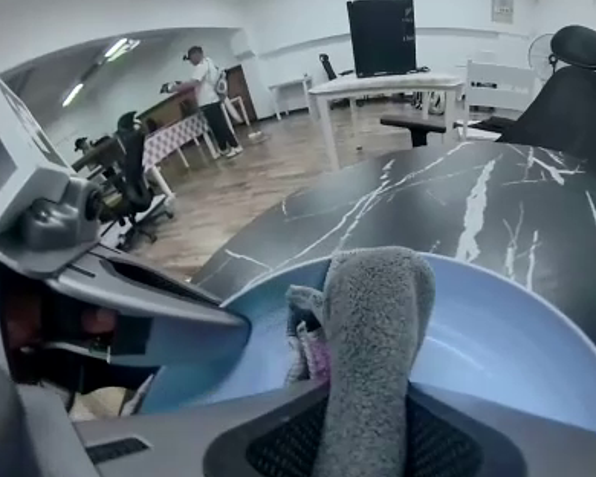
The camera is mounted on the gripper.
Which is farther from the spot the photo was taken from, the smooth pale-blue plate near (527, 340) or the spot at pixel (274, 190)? spot at pixel (274, 190)
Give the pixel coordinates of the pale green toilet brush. not in view
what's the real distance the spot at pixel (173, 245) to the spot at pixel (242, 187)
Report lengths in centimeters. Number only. 90.1
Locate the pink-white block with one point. not in the image
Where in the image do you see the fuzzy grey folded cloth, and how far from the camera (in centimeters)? (367, 340), 8.6 centimeters
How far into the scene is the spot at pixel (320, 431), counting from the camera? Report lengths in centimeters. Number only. 7.9
